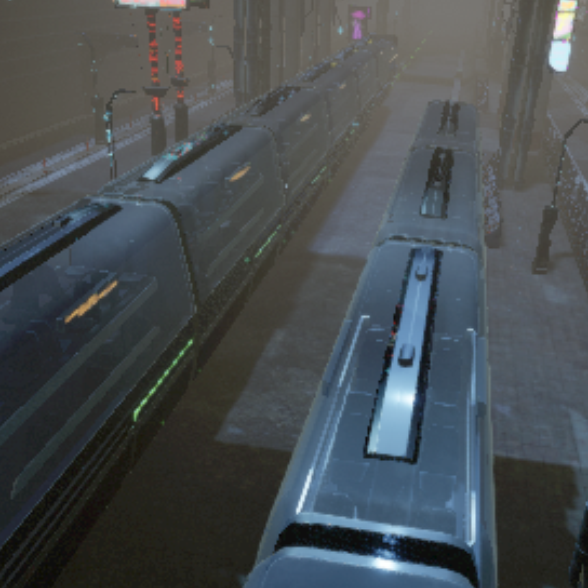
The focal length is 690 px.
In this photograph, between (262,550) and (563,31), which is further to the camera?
(563,31)

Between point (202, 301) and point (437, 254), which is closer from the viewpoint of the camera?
point (437, 254)

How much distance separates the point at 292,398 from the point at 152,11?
15608mm

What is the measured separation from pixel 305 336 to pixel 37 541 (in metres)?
12.2

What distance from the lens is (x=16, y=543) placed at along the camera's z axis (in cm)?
1073

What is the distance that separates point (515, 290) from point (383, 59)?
3499 centimetres

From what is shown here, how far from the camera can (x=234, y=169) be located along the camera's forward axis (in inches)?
807

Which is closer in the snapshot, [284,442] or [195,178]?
[284,442]

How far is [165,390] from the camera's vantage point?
1573 centimetres

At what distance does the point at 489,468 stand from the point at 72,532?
27.8 ft

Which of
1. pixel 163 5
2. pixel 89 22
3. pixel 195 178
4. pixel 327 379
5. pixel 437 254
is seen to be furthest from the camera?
pixel 89 22

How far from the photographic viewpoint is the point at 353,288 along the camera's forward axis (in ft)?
84.3

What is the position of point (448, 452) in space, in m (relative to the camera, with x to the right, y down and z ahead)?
(2.12, 2.15, 9.20)

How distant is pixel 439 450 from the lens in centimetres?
922

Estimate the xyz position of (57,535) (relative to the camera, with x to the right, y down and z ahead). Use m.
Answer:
(-3.81, 3.94, 11.87)

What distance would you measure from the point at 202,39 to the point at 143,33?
37.5 feet

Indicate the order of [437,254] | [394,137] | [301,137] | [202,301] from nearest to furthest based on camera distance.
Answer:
[437,254], [202,301], [301,137], [394,137]

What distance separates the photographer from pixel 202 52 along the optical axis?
63.9 m

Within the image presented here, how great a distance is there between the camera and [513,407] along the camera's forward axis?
16978 millimetres

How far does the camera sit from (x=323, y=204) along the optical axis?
34.4 metres

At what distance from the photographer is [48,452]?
1165cm

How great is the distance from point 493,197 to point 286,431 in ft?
57.4

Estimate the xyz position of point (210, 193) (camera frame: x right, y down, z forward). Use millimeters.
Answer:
(-2130, -2692, 18817)
